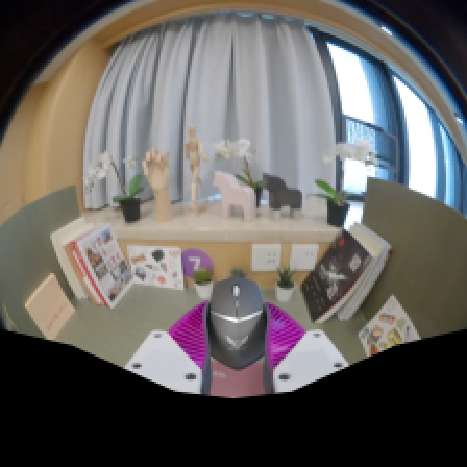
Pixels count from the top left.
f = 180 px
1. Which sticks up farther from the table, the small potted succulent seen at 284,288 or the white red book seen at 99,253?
It's the white red book.
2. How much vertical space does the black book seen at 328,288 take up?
It stands 20.9 cm high.
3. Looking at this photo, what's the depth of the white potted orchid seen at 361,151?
The camera is 36.1 cm from the white potted orchid seen at 361,151.
